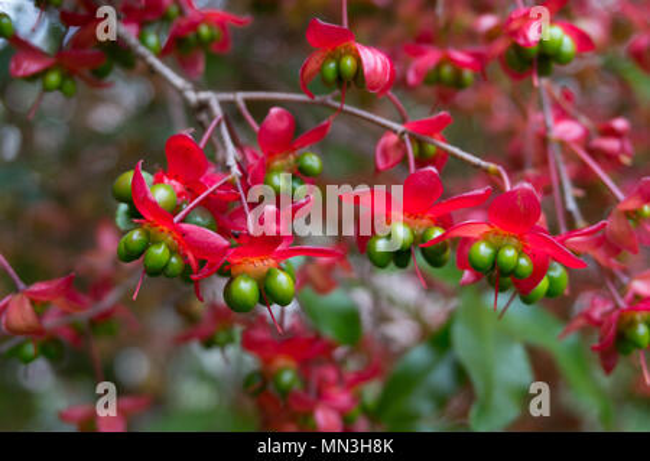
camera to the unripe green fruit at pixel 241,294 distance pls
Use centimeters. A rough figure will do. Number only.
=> 20
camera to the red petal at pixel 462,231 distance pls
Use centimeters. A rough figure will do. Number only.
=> 21
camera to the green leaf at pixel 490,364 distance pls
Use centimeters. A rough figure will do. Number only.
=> 29
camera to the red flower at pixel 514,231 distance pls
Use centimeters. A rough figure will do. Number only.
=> 21
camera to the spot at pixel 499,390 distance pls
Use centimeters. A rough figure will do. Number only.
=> 28
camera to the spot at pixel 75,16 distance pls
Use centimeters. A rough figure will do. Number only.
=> 24
